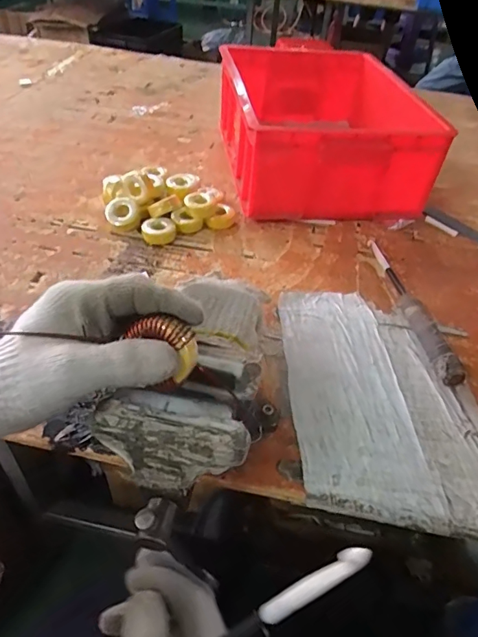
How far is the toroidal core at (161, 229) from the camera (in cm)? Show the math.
Edge pixels: (140, 231), (177, 231)
Actual size ≈ 5.2 cm
Size in pixels = 177 − 140 = 37 px
Focal length ≈ 470 px
Distance = focal length × actual size / size in pixels = 470 × 5.2 / 37 = 66.1 cm
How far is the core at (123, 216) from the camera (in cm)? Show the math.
Edge pixels: (104, 214), (141, 214)
Actual size ≈ 5.3 cm
Size in pixels = 141 − 104 = 37 px
Distance = focal length × actual size / size in pixels = 470 × 5.3 / 37 = 67.3 cm
